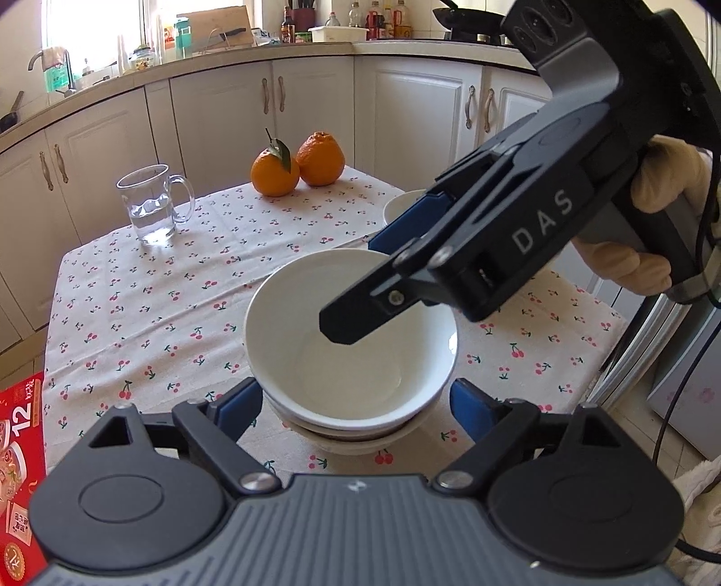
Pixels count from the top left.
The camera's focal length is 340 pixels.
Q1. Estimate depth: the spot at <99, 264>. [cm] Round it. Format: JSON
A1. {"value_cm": 37}

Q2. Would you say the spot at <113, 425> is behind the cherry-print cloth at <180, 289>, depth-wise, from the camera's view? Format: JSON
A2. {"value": false}

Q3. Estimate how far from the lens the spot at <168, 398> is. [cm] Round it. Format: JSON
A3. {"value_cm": 23}

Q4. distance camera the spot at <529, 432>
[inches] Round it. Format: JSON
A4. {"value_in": 3}

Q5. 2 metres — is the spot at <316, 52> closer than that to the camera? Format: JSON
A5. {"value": true}

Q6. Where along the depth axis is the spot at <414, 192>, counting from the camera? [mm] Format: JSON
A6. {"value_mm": 414}

